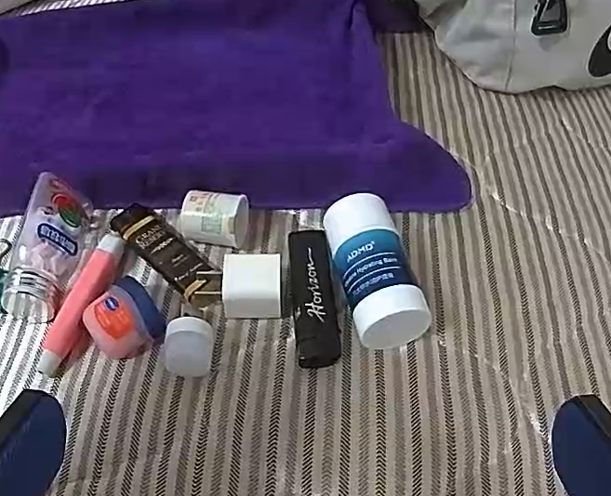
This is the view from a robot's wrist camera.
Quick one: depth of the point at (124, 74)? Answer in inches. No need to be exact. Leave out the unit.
17
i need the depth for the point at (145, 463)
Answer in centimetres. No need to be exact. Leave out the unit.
24
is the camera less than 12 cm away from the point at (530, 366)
No.
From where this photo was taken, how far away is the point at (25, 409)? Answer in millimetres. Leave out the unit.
96
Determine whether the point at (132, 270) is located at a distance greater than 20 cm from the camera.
Yes.
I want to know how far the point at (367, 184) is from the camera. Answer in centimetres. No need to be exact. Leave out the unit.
32
